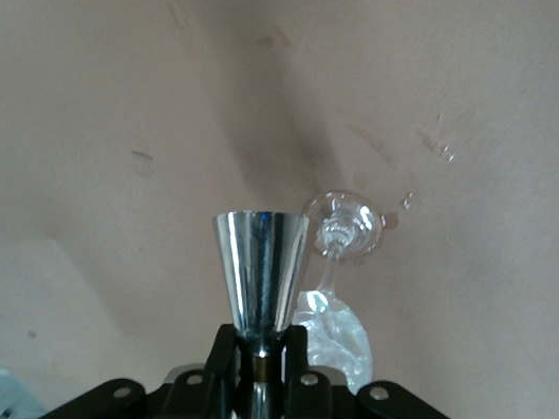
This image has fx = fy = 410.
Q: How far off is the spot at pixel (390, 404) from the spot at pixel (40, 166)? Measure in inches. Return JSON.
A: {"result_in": 16.4}
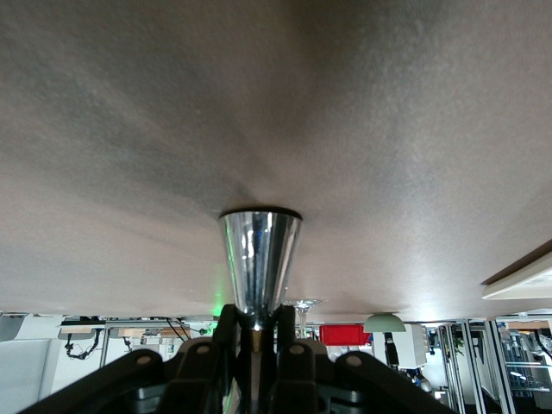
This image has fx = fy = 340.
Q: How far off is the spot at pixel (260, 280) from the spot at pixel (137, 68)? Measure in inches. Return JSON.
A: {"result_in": 3.8}
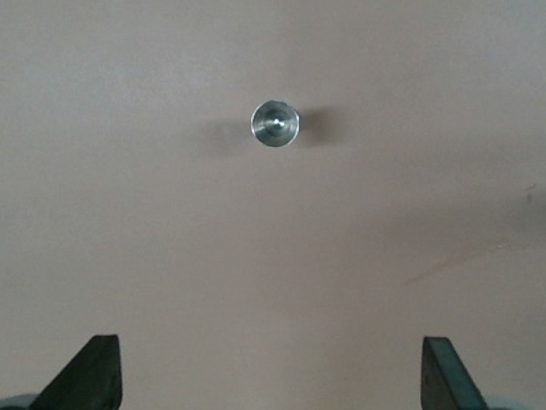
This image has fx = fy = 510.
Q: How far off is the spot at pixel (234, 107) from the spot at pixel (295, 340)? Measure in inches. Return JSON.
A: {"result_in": 12.1}
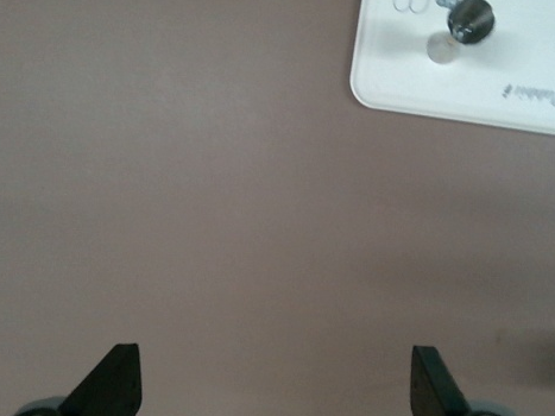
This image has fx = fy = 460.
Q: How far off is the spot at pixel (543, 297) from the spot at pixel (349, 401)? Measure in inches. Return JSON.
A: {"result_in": 11.5}
